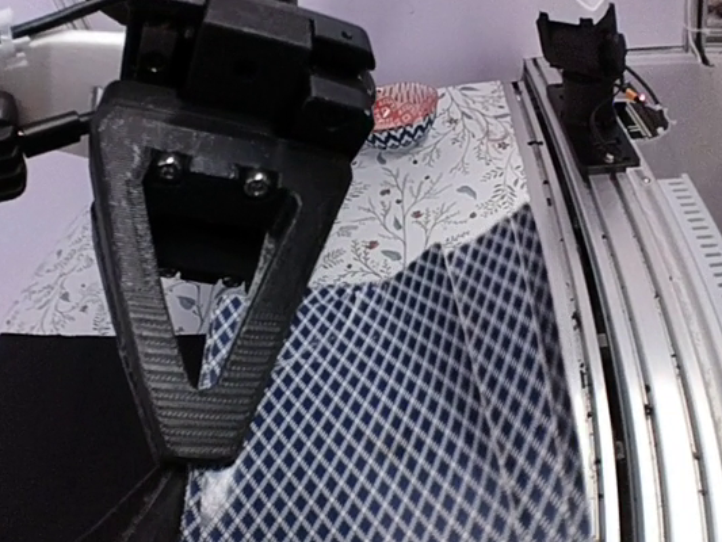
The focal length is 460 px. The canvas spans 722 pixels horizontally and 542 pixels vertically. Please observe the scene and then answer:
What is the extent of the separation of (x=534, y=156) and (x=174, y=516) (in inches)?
19.64

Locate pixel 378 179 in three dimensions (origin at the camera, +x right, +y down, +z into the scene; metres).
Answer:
(0.020, -0.104, 0.519)

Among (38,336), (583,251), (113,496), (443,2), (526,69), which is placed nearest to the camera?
(113,496)

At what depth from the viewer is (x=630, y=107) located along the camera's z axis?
47.4 centimetres

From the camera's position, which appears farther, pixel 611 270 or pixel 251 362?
pixel 611 270

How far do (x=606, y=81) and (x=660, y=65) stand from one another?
24.3 cm

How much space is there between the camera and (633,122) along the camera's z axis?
1.503 ft

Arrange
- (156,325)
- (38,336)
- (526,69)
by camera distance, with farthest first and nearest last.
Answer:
(526,69) > (38,336) > (156,325)

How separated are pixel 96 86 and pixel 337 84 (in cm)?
7.0

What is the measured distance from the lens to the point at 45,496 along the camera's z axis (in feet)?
1.05

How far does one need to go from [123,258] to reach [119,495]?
0.33 meters

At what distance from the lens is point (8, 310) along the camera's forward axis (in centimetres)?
54.9

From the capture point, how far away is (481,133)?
530mm

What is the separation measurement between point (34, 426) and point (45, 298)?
0.23 metres

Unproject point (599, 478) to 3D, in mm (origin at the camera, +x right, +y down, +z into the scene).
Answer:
(162, 141, 264)

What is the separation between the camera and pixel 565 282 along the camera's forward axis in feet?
1.22

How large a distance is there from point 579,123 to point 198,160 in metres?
0.48

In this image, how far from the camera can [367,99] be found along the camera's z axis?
0.11 metres

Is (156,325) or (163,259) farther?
(163,259)

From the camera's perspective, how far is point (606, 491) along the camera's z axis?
25.3 centimetres

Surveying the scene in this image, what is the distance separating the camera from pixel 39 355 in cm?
45.9

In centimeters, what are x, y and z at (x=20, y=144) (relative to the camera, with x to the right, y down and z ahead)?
(-9.3, -3.4, 9.9)

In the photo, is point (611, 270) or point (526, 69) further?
point (526, 69)
